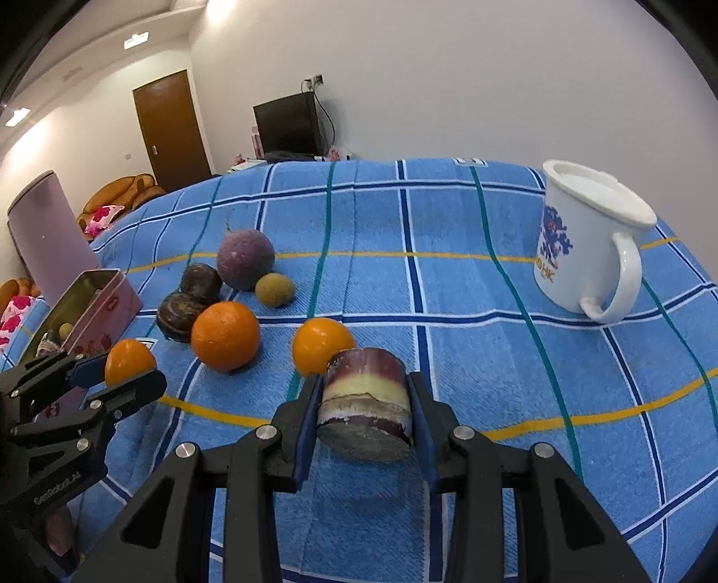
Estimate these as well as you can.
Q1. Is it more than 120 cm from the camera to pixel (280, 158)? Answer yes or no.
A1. yes

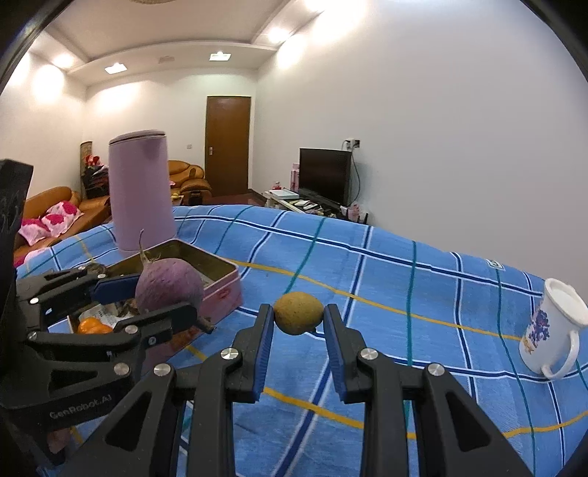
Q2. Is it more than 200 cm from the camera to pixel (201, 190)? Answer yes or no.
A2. yes

